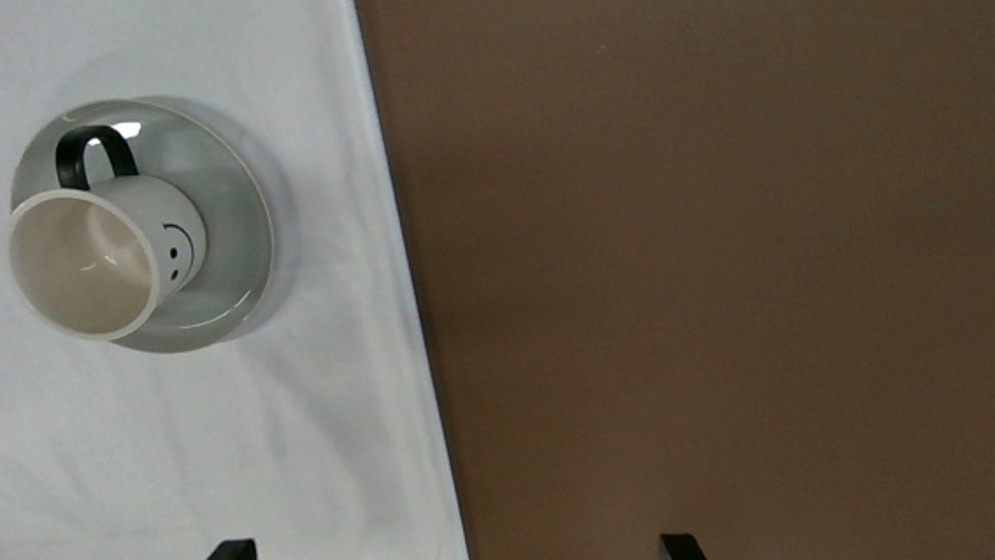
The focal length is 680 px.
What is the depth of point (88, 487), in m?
0.565
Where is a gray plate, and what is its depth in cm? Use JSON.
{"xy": [174, 148], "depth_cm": 46.2}
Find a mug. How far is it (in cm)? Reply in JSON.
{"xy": [100, 253], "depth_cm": 49.2}
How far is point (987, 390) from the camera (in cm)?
51.6
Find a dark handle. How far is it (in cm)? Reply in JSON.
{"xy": [72, 144], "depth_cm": 40.5}
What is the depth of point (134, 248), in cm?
48.8
